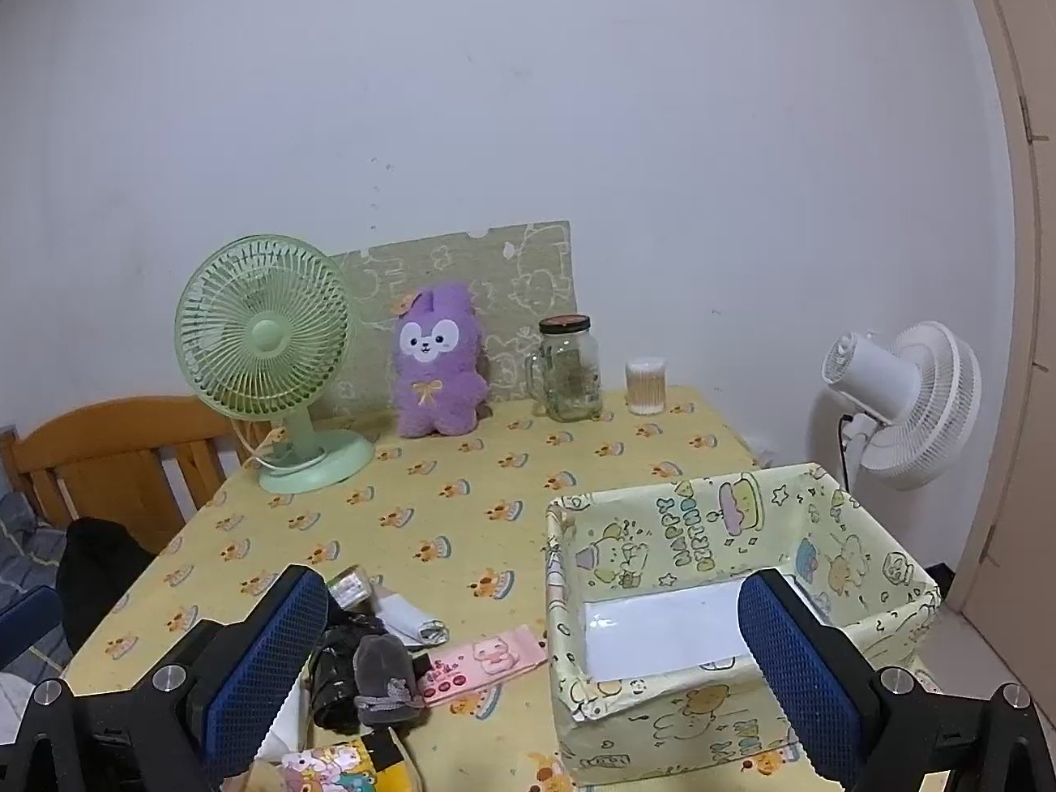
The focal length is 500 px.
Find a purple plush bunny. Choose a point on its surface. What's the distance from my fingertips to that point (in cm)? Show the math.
Where the fingertips would meet: pixel (535, 568), depth ≈ 12.9 cm
Purple plush bunny: pixel (438, 335), depth ≈ 70.6 cm
Ahead = object depth - fingertip depth = 70.6 - 12.9 = 57.7 cm
Right of the fingertips ≈ -13.6 cm
Down from the fingertips ≈ -17.4 cm
Total distance = √(ahead² + right² + down²) = √(57.7² + (-13.6)² + (-17.4)²) = 61.8 cm
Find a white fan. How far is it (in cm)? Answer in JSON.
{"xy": [915, 393], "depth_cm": 62.6}
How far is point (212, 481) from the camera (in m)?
0.838
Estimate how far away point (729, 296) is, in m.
0.777
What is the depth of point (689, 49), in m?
0.615
